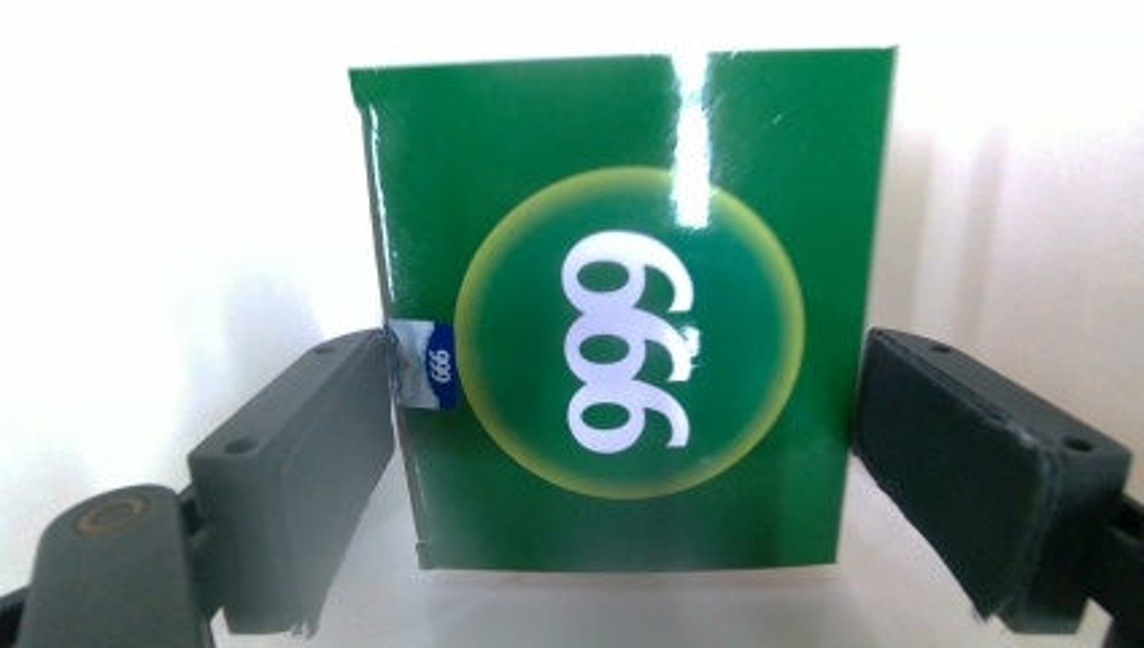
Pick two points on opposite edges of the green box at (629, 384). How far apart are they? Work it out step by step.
Physical size ≈ 7.4 cm
Edge pixels: (621, 58), (634, 568)
Apparent size = √((634 - 621)² + (568 - 58)²) = 510 px
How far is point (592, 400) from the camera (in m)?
0.085
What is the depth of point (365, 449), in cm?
8.7
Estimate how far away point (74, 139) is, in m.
0.176
